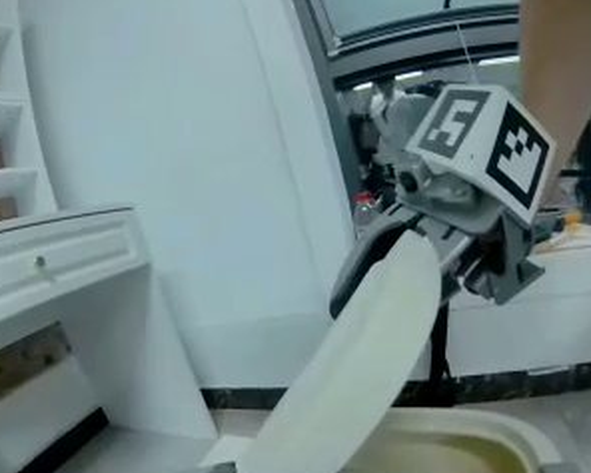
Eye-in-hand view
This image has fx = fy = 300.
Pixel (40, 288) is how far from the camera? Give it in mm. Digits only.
447
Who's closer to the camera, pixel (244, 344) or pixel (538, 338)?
pixel (538, 338)
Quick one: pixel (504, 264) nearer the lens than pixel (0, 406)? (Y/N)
Y
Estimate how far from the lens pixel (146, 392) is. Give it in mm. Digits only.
852
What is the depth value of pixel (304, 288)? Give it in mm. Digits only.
823
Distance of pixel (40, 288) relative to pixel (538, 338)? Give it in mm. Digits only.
1139
